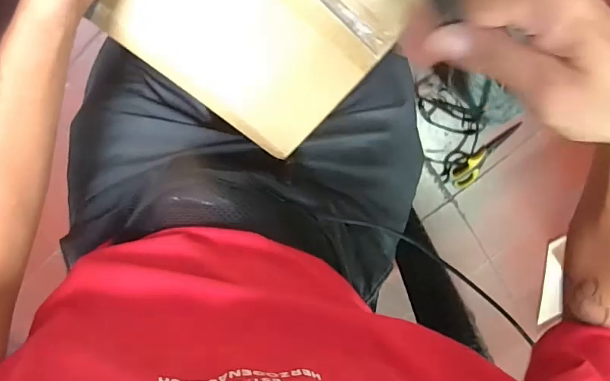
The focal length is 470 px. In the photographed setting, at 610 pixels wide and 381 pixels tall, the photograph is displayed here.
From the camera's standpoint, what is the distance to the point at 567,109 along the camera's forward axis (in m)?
0.175

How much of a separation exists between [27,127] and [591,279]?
0.395 m

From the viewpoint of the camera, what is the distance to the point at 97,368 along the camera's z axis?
0.748 ft

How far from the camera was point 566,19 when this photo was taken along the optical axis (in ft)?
0.519

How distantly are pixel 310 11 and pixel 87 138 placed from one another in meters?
0.273

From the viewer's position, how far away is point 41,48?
0.260m

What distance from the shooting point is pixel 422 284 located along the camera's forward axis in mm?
606

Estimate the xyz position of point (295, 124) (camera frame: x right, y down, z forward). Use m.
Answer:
(-0.009, -0.063, 0.445)

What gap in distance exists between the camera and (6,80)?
252 millimetres

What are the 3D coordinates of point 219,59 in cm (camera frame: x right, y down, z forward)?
(-7.6, -12.1, 41.6)

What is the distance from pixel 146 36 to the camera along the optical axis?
400 mm

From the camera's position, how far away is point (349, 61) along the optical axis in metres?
0.420

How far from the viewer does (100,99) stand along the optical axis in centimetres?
47.6

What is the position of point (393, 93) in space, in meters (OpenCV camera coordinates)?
(0.105, -0.112, 0.539)
